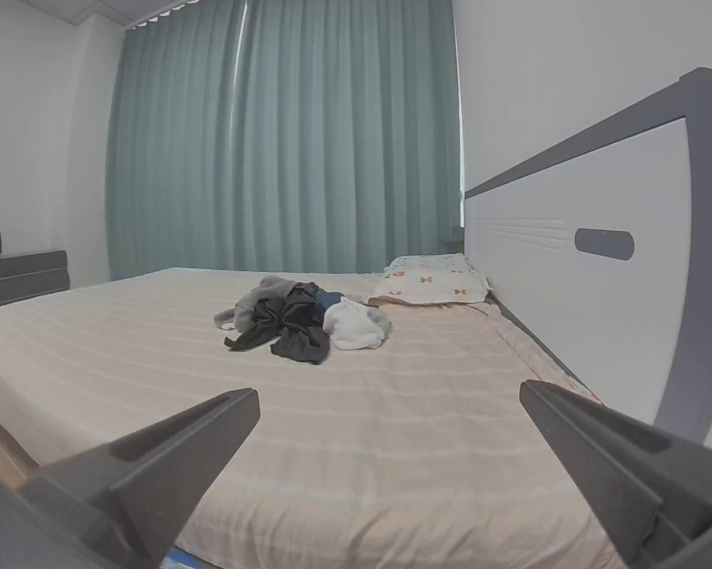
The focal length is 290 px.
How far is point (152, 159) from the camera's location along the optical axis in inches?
84.95

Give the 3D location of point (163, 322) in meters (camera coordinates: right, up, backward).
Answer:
(-0.617, -0.136, -0.851)

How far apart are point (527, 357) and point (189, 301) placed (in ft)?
3.834

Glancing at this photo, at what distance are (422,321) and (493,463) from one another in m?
0.554

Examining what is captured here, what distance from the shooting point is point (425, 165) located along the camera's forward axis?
178.8cm

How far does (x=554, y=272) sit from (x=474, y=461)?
398 mm

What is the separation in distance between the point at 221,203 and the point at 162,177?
701 millimetres

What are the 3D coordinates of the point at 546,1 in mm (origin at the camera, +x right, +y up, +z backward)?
(394, 584, -351)

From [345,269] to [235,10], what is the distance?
242.2 centimetres

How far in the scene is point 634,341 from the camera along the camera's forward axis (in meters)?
0.271

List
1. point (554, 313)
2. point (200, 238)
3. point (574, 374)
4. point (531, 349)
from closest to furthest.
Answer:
1. point (574, 374)
2. point (554, 313)
3. point (531, 349)
4. point (200, 238)

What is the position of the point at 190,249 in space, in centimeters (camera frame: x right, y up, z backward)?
(-138.3, 26.0, -224.0)

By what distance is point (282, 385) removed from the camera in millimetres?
544

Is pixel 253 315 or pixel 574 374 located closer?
pixel 574 374

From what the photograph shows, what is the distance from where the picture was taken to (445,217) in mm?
1858

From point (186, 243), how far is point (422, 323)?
218.2cm

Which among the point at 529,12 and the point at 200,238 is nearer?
the point at 529,12

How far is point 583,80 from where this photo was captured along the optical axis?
322 millimetres

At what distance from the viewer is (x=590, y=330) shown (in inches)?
14.86

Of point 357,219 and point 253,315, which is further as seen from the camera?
point 357,219

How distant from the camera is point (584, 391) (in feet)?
1.270

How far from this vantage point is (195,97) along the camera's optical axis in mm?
1959

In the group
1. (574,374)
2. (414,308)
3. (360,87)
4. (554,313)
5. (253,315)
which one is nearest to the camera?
(574,374)
